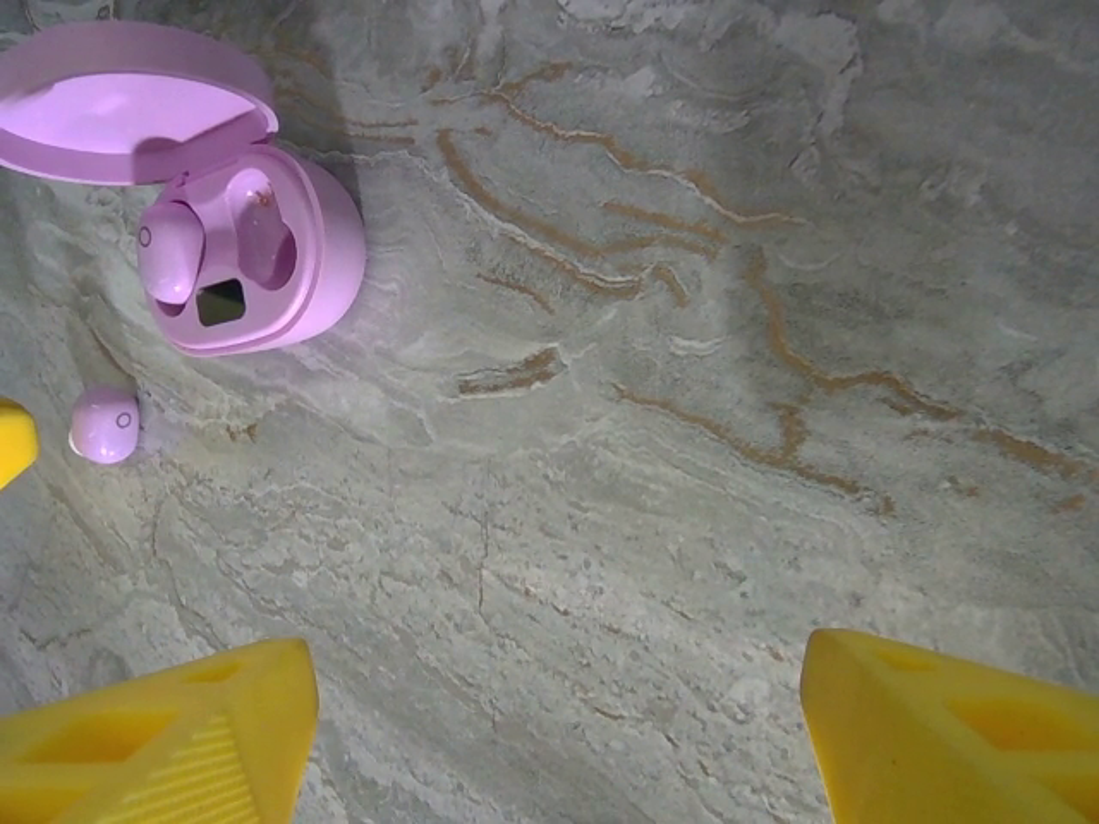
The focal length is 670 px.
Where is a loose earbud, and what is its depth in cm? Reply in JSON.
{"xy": [105, 423], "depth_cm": 18.1}
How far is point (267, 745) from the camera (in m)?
0.080
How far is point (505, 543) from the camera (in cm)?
13.3
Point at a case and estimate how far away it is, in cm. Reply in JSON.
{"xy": [316, 241], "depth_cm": 12.8}
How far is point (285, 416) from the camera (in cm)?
16.1
